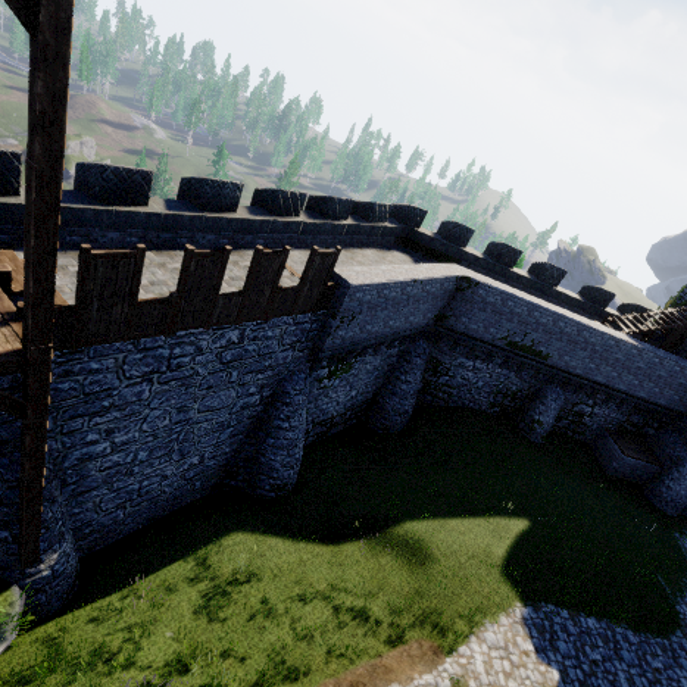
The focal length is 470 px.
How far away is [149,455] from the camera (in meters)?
13.4

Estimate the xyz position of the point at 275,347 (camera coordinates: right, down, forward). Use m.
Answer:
(-2.09, 0.18, 14.74)

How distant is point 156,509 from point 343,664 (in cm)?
772

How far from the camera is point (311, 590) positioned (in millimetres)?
14405

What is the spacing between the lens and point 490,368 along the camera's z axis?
24248 mm

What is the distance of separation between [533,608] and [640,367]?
14847 mm

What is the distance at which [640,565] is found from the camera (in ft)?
63.5

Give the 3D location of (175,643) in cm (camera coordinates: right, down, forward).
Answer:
(-435, 778, 1161)

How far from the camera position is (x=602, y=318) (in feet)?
88.9

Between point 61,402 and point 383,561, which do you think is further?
point 383,561

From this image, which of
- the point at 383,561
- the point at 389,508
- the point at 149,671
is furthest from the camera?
the point at 389,508

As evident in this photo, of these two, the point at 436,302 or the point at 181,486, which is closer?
the point at 181,486

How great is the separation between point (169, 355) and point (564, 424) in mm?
23095

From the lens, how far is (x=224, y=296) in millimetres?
11710

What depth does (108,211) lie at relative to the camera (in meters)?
12.3

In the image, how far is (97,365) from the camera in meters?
10.3

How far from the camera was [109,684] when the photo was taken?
33.2 feet

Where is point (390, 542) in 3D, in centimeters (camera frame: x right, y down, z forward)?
(177, 747, 1695)

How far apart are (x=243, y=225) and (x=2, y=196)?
6517 millimetres

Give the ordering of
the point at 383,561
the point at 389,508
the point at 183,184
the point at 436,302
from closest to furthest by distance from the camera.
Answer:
the point at 183,184 → the point at 383,561 → the point at 389,508 → the point at 436,302

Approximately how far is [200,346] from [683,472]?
26.0 metres

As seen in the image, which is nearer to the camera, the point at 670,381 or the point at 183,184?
the point at 183,184

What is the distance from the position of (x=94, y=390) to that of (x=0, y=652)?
5.80 m
